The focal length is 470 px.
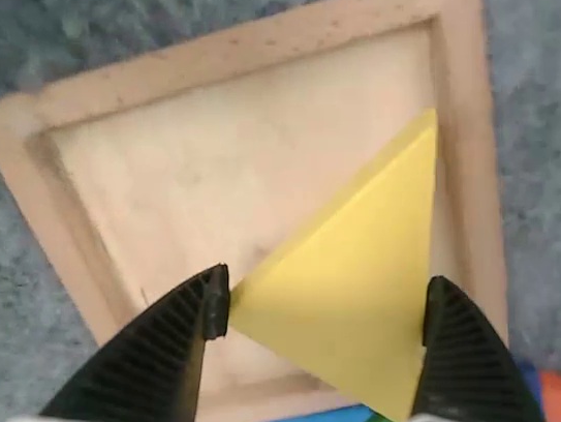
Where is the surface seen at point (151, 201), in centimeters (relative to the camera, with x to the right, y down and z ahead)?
(-3.9, -0.3, 14.1)

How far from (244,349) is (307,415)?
0.038 meters

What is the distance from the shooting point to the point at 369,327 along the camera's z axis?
0.392 feet

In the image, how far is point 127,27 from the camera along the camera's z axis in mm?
122

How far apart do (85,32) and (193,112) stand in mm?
34

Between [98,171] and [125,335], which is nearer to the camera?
[125,335]

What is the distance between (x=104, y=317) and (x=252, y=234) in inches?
2.09

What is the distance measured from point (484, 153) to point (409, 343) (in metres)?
0.059

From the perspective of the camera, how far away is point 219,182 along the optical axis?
14.0 centimetres

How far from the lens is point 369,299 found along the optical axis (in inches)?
4.58

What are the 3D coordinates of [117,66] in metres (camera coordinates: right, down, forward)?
(-0.043, -0.038, 0.121)

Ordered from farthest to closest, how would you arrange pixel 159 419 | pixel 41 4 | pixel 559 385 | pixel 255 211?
pixel 559 385, pixel 255 211, pixel 41 4, pixel 159 419

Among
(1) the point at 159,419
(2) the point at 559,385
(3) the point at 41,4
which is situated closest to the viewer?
(1) the point at 159,419

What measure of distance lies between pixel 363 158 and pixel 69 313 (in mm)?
110

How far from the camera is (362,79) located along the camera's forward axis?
130mm

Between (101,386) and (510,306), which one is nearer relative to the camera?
(101,386)

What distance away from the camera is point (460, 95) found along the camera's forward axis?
0.129 metres

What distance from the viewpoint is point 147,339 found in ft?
0.312

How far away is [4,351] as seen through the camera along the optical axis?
16.3 cm

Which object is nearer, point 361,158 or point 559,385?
point 361,158

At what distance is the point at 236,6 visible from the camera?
0.123 metres

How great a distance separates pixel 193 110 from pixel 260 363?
0.303 feet

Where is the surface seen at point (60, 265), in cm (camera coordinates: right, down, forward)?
(-6.5, 1.6, 13.6)
